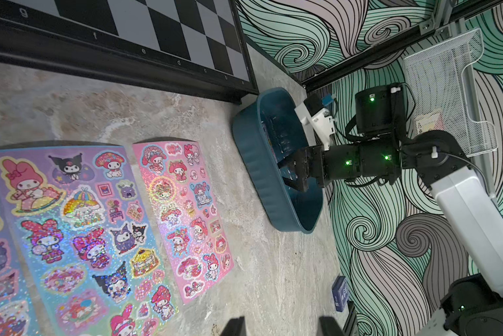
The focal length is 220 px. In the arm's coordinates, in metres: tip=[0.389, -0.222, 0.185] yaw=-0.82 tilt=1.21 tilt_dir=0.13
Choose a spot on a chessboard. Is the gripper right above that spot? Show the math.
Chessboard: at (186, 34)
Spot straight below the gripper: (105, 313)
Gap right in the image ≈ -0.009 m (as if seen from straight overhead; perspective puts the point's pixel right of the landing spot)
Gap up in the image ≈ 0.282 m
Image right, in the arm's axes = (cos(yaw), sin(yaw)) = (cos(-0.82), sin(-0.82)) = (0.682, -0.731)
Image up, in the arm's axes = (-sin(yaw), cos(yaw)) = (0.731, 0.682)
Move = gap right × image right + gap up × image up = -0.009 × (0.682, -0.731) + 0.282 × (0.731, 0.682) = (0.200, 0.199) m
New position = tip + move = (0.389, -0.222) + (0.200, 0.199) = (0.589, -0.023) m
Distance to move = √(0.200² + 0.199²) = 0.282 m
Lined up (within 0.02 m)? 0.282 ≥ 0.02, so no
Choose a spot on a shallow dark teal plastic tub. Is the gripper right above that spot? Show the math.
Shallow dark teal plastic tub: at (258, 123)
Spot straight below the gripper: (105, 313)
Gap right in the image ≈ 0.113 m
Gap up in the image ≈ 0.240 m
Image right, in the arm's axes = (cos(yaw), sin(yaw)) = (cos(-0.82), sin(-0.82)) = (0.682, -0.731)
Image up, in the arm's axes = (-sin(yaw), cos(yaw)) = (0.731, 0.682)
Move = gap right × image right + gap up × image up = 0.113 × (0.682, -0.731) + 0.240 × (0.731, 0.682) = (0.253, 0.081) m
New position = tip + move = (0.389, -0.222) + (0.253, 0.081) = (0.642, -0.141) m
Distance to move = √(0.253² + 0.081²) = 0.266 m
Lined up (within 0.02 m)? 0.266 ≥ 0.02, so no
